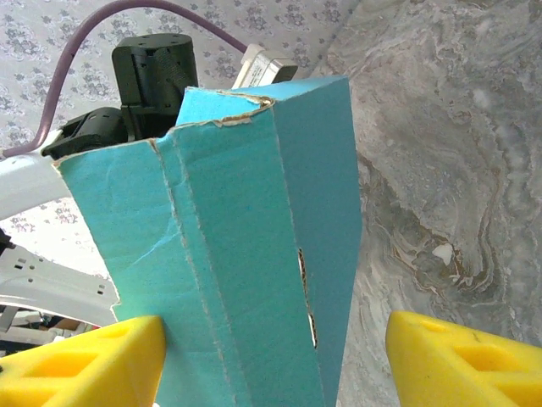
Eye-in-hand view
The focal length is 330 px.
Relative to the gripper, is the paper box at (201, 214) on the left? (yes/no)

yes

